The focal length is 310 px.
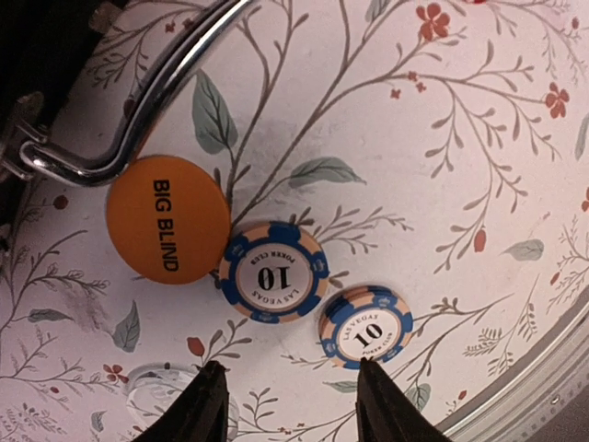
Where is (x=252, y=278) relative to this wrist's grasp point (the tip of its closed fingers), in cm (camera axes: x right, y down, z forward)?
(-1.5, -2.9, 1.8)

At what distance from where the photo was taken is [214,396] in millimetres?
78

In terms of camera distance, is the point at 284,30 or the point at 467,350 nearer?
the point at 284,30

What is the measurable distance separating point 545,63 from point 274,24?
0.394 ft

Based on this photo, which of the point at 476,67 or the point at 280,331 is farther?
the point at 280,331

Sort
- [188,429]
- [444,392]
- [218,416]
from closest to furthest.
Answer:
[188,429], [218,416], [444,392]

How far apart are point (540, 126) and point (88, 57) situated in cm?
18.8

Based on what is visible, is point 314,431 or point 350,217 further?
point 314,431

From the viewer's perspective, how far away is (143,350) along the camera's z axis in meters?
0.127

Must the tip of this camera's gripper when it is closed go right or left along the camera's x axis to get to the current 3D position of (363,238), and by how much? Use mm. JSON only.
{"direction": "right", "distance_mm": 27}

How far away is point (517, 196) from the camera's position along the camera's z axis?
115mm

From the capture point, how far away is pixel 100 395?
0.137 meters

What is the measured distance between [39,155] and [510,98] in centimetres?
17.6

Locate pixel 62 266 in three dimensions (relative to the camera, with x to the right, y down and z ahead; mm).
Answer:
(-102, 22, 113)

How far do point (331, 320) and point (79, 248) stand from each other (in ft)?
0.356

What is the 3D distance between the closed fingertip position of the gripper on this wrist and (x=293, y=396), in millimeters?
59

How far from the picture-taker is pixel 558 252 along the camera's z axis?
0.126 meters

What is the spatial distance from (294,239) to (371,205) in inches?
1.22

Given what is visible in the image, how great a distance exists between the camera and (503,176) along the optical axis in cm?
11.2

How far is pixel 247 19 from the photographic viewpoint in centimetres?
9.1

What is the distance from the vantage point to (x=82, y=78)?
0.092 meters

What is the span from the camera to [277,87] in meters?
0.099

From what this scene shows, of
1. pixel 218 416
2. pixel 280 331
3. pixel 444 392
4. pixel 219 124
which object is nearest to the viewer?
pixel 218 416

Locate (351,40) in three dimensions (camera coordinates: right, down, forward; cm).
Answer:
(2.0, -6.0, 9.5)

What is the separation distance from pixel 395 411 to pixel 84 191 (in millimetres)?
127

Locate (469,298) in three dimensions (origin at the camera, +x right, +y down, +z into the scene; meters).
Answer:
(0.084, 0.039, 0.128)

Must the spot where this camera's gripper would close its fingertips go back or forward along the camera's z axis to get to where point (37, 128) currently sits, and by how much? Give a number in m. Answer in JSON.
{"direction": "back", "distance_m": 0.019}
